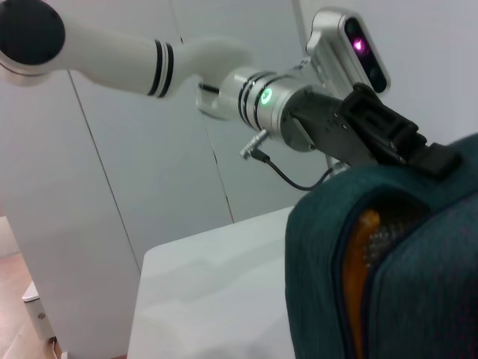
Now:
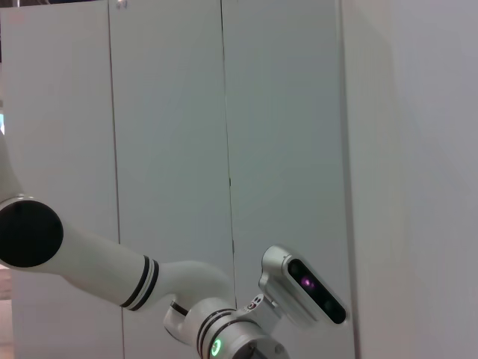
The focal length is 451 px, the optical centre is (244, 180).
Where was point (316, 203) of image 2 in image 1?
[270, 37]
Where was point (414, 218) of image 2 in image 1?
[366, 14]
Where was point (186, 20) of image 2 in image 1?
out of view
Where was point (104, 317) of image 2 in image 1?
[94, 191]
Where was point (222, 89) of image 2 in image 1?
out of view
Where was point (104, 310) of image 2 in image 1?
[93, 184]
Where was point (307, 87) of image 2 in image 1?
out of view
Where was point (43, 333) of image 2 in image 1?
[41, 218]
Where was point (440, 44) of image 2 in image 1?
out of view
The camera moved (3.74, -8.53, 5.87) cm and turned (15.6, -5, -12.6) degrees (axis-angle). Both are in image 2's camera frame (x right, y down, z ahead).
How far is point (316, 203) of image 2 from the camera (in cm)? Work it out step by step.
Same point in image 1: (270, 37)
Lens distortion: small
Without the rotation = (270, 37) rotated by (-15.6, 5, 12.6) degrees = (324, 176)
Disparity in y = 176 - 203 = -27 px
Pixels from centre = 176 - 180 = -4 px
Depth = (focal length * move down - pixels from centre * move ahead) / disparity = (451 * (-8.53) - (-4) * 5.87) / (-27) = (-3847.03 - (-23.48)) / (-27) = -3823.55 / (-27) = 141.6 cm
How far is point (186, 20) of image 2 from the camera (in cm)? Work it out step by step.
Same point in image 1: out of view, so can't triangulate
Depth by eye ≈ 144.2 cm
